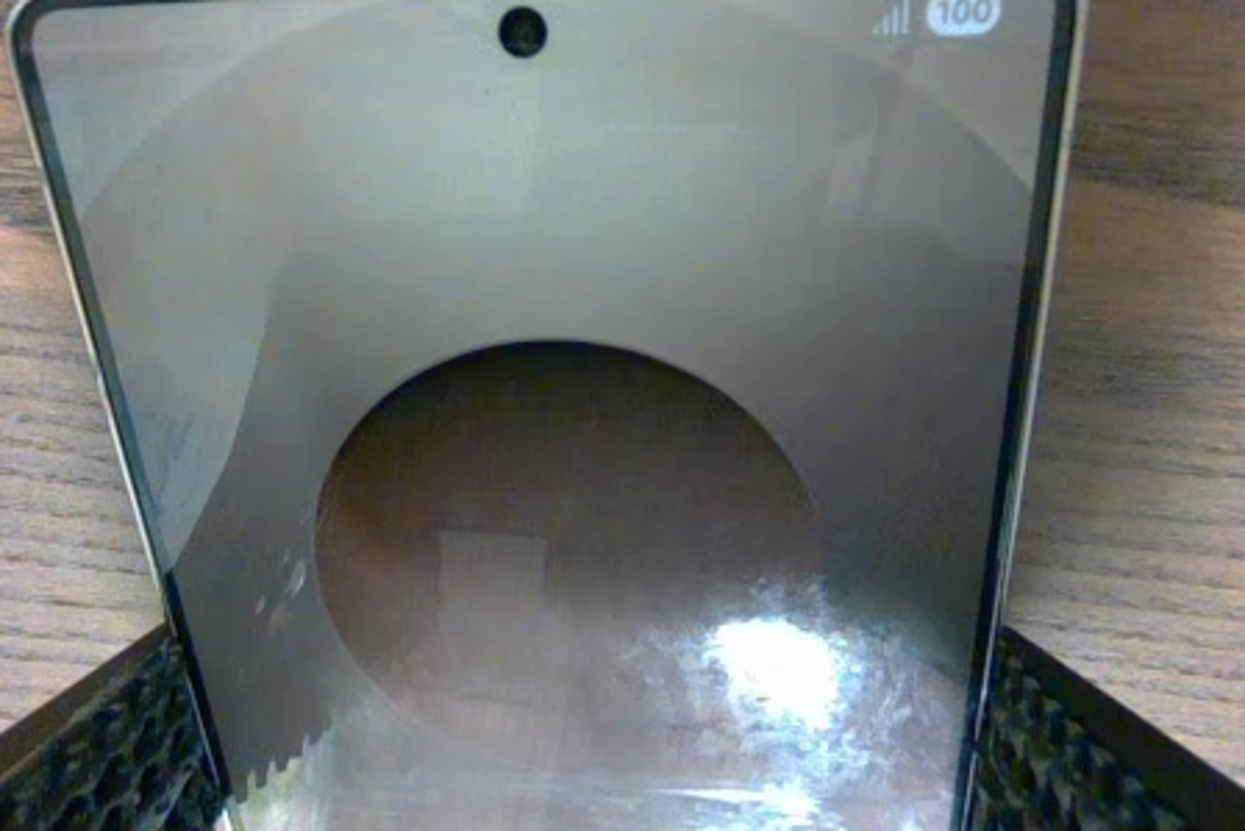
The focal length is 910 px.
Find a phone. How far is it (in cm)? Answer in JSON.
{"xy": [559, 232], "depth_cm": 7.4}
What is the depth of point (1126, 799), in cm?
6.3
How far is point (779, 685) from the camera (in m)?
0.09
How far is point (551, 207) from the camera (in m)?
0.07
